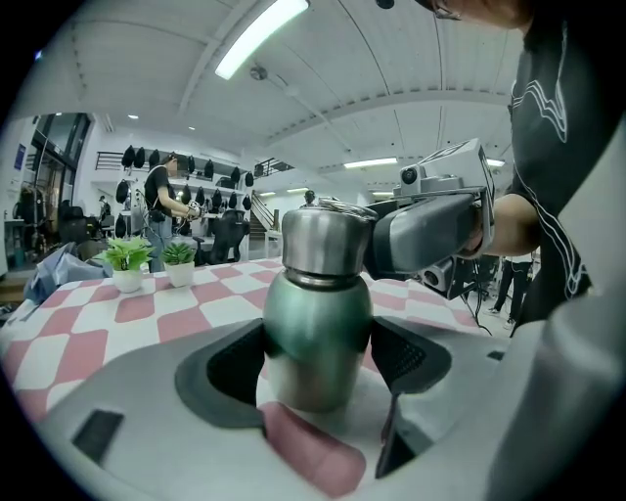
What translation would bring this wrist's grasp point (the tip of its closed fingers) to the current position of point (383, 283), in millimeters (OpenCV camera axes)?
(172, 40, 253)

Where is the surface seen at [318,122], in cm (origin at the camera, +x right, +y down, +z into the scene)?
(4.9, -207.4, 201.5)

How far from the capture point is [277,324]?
8.1cm

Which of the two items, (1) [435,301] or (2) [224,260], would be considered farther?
(2) [224,260]

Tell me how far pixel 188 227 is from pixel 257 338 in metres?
2.311

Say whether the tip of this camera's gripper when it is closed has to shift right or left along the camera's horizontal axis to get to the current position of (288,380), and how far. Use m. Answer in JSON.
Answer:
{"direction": "left", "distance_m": 0.027}

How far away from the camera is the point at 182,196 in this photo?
1.503 meters

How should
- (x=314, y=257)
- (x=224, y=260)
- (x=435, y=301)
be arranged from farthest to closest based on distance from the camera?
(x=224, y=260)
(x=435, y=301)
(x=314, y=257)

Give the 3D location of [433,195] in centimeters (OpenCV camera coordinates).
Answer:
(10.6, -4.7, 10.7)

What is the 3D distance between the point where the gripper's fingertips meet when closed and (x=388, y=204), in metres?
0.121

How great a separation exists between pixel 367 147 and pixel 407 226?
12.027ft

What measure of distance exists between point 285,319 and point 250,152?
344.7 centimetres

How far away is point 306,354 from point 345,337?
0.025 meters

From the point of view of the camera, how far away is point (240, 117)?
197.3 centimetres

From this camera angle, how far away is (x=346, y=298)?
0.078 m

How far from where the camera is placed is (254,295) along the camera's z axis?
0.252 m

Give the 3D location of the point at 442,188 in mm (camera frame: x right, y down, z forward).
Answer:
(111, -52, 100)

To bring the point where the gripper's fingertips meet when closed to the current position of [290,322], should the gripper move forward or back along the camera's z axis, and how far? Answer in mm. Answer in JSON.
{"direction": "back", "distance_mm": 33}

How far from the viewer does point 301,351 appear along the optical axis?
0.075 m

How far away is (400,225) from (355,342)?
73mm

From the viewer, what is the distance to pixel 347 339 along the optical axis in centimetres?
7.7

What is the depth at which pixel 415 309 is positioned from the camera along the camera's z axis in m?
0.228

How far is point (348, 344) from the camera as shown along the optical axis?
0.256ft

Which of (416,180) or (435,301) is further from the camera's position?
(435,301)

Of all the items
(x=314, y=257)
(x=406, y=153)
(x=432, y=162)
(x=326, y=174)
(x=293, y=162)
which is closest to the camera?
(x=314, y=257)

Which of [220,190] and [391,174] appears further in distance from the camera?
[391,174]

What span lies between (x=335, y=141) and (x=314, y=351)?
3555mm
